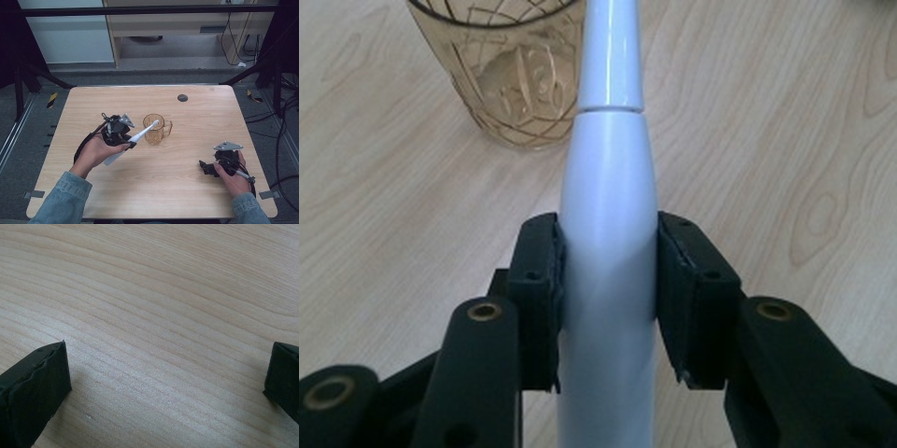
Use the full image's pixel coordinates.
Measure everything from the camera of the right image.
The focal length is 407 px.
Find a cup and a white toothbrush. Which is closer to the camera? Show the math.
Cup: at (507, 79), depth: about 15.3 cm
White toothbrush: at (608, 280), depth: about 9.1 cm
Depths: 9.1 < 15.3
Closer to the camera: white toothbrush
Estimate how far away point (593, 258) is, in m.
0.09
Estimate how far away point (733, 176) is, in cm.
21.6
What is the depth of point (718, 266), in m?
0.08
